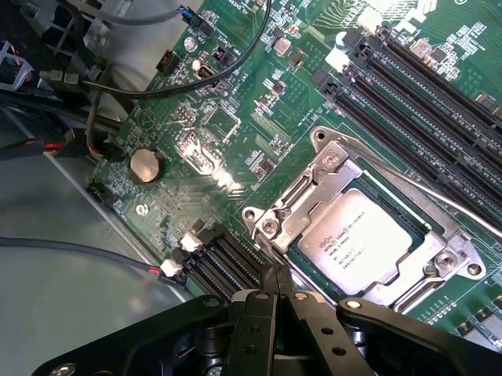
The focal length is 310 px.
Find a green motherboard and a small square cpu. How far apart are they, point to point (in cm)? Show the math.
Green motherboard: at (235, 117), depth ≈ 16.7 cm
Small square cpu: at (355, 241), depth ≈ 14.7 cm
Offset across the image ≈ 8.6 cm
Depth offset = 16.7 - 14.7 = 2.0 cm
Straight-line distance = √(offset across the image² + depth offset²) = √(8.6² + 2.0²) = 8.8 cm
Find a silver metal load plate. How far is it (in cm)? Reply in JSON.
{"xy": [314, 205], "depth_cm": 15.1}
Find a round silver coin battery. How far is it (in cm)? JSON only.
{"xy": [146, 165], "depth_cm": 18.1}
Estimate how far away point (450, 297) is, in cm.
14.3
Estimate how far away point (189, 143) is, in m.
0.177
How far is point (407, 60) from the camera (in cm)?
13.7
